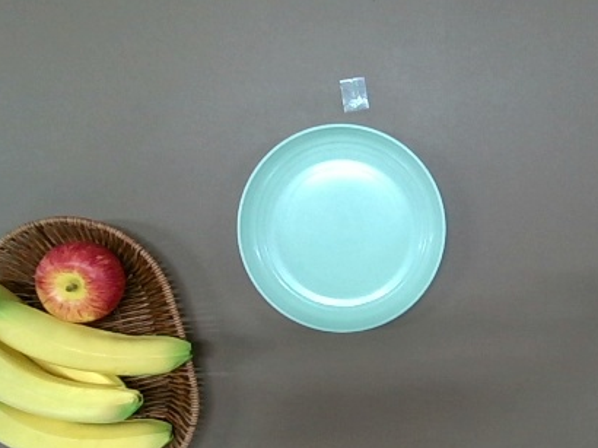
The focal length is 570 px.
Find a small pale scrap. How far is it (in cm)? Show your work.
Pixel: (356, 94)
Opposite edges: (351, 77), (357, 112)
Size in the image = √((357 − 351)² + (112 − 77)²) = 36 px
Actual size ≈ 3.3 cm
Distance = focal length × actual size ÷ size in the image = 570 × 3.3 ÷ 36 = 52.2 cm
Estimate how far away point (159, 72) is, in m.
0.536
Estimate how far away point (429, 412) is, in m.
0.592
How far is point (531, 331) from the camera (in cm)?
57.5
